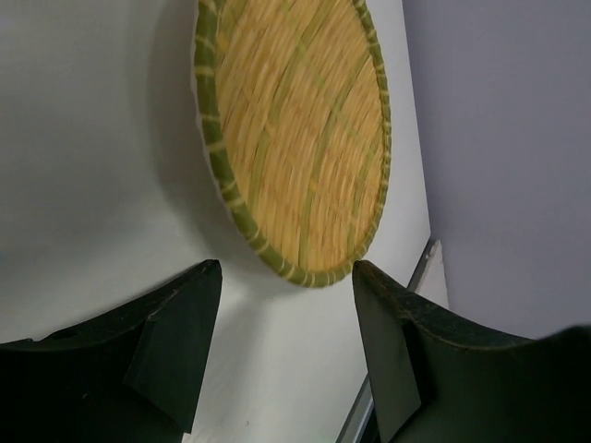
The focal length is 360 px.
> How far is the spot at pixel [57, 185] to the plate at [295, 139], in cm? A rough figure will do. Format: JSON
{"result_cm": 11}
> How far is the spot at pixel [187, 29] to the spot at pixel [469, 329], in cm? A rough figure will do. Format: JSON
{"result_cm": 13}
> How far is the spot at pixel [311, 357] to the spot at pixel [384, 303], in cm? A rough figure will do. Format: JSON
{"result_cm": 14}
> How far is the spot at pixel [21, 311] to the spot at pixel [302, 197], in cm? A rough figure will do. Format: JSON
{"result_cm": 12}
